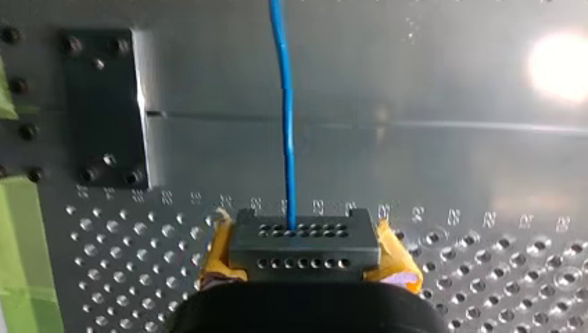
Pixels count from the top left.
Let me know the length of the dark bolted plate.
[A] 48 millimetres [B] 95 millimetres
B
